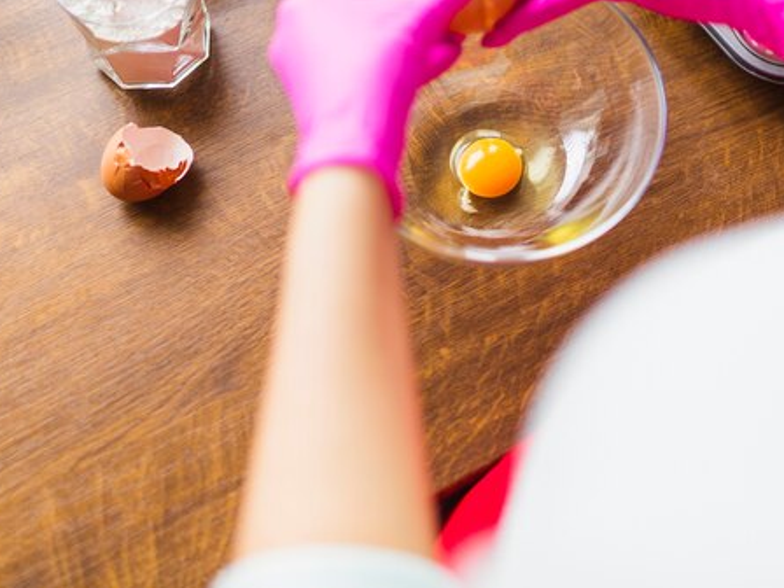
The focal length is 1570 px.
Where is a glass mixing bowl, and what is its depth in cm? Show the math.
Location: (555, 133)
Endpoints: (408, 238), (650, 53)
Span in the image = sqrt((650 - 408)**2 + (238 - 53)**2) = 305 px
Physical span ~ 17.9 cm
Depth = focal length * physical span / span in the image = 1570 * 17.9 / 305 = 92.1 cm
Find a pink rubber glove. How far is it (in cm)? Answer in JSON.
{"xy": [364, 62], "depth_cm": 79.7}
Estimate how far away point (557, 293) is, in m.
0.882
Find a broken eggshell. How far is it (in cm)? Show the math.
Location: (144, 161)
Endpoints: (102, 175), (191, 147)
Span in the image = sqrt((191 - 102)**2 + (175 - 147)**2) = 93 px
Physical span ~ 5.3 cm
Depth = focal length * physical span / span in the image = 1570 * 5.3 / 93 = 89.5 cm
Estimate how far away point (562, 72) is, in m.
0.938
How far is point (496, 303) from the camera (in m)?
0.879
